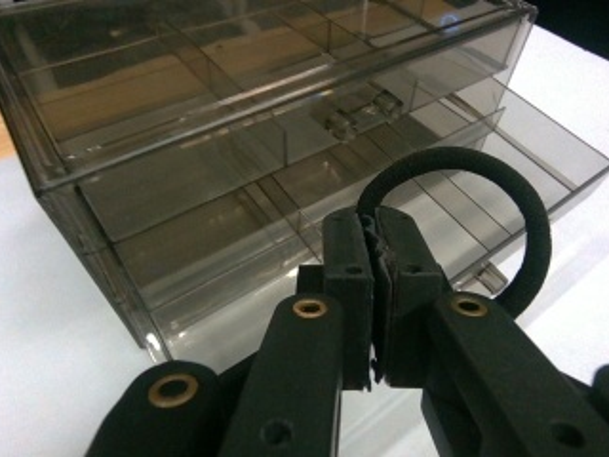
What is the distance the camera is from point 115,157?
12.5cm

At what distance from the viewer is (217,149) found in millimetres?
145

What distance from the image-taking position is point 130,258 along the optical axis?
15.2 cm

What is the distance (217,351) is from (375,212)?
5.14 inches

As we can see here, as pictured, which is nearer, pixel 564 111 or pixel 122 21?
pixel 122 21

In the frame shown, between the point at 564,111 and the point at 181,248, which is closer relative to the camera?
the point at 181,248

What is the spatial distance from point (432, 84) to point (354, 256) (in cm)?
14.7

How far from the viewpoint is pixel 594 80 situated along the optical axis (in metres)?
0.353

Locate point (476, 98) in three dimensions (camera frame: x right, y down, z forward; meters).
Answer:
(0.096, -0.073, 0.225)

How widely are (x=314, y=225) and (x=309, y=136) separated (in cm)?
4.5

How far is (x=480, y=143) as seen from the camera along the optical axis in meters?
0.248

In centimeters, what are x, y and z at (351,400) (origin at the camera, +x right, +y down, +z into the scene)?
(2.1, 7.6, 18.1)

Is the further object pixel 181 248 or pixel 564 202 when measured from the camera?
pixel 181 248

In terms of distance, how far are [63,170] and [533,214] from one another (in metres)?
0.122

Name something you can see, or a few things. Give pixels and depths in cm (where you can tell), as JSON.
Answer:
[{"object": "black elastic hair band", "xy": [482, 200]}, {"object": "open drawer", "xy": [455, 181], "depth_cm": 26.8}]

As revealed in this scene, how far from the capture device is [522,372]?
0.053 metres

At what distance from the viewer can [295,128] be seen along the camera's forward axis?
0.526 feet

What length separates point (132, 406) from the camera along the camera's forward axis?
53 mm
